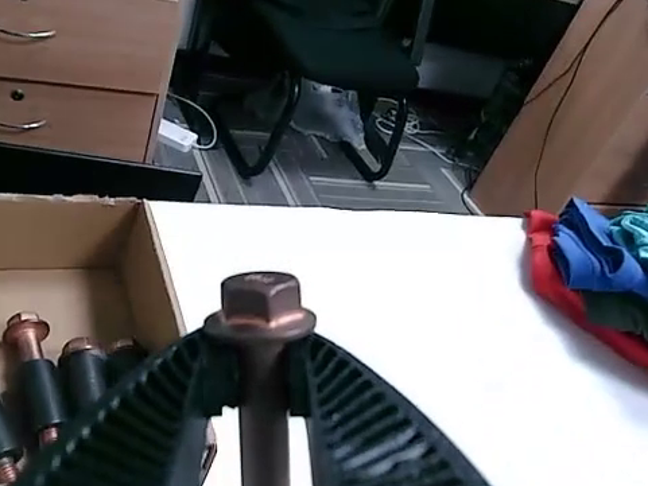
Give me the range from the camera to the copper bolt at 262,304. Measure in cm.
11.9 cm.
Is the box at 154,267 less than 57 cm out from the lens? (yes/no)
Yes.
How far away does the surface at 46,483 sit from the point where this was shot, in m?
0.082 m.
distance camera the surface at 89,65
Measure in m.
1.036 m.
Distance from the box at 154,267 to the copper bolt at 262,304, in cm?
19.1 cm.
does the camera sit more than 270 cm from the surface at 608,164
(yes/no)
No.
